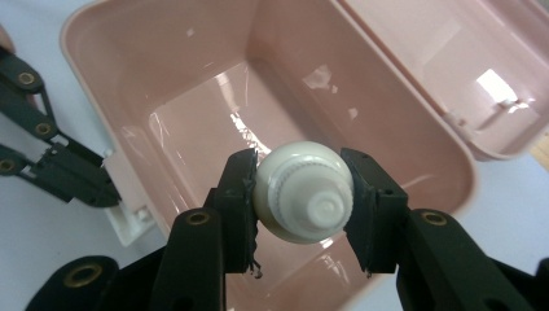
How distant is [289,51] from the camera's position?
0.873 feet

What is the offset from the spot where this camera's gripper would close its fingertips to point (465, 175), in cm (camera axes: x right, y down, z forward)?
(9.9, 0.5, 4.4)

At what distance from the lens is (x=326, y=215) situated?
7.4 centimetres

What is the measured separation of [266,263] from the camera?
249 millimetres

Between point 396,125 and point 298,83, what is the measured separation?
0.402ft

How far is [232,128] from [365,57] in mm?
147

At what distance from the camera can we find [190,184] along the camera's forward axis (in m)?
0.26

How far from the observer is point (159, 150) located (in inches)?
10.67

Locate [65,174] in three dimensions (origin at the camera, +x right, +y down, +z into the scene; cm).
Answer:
(-9.8, 0.9, 13.2)

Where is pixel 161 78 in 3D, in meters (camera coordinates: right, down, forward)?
(-0.101, -0.069, 0.252)

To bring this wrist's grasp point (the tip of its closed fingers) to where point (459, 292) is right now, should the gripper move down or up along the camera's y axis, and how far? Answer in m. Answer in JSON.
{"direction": "down", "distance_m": 0.017}

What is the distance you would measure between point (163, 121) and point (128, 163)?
0.15 meters

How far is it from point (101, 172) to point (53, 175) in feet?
0.06

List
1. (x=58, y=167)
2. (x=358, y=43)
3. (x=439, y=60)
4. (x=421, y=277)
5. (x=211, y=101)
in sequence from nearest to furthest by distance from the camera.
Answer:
(x=421, y=277) < (x=58, y=167) < (x=358, y=43) < (x=439, y=60) < (x=211, y=101)

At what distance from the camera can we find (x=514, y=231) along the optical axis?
27.5cm

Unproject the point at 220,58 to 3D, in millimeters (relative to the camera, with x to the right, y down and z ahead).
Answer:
(-53, -96, 280)

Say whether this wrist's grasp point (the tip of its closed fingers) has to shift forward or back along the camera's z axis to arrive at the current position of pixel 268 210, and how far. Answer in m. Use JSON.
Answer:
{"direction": "back", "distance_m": 0.031}

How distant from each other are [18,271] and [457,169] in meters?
0.34

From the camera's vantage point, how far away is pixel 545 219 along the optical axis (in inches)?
11.04

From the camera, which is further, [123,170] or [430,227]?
[123,170]

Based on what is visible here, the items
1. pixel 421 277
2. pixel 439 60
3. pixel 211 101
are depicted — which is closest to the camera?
pixel 421 277

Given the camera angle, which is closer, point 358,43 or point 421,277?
point 421,277

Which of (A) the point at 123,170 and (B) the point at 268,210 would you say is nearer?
(B) the point at 268,210

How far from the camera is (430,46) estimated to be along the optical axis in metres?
0.22

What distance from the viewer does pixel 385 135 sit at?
0.21 m

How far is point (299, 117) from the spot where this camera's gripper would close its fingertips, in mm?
184

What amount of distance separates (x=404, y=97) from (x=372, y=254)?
0.416 feet
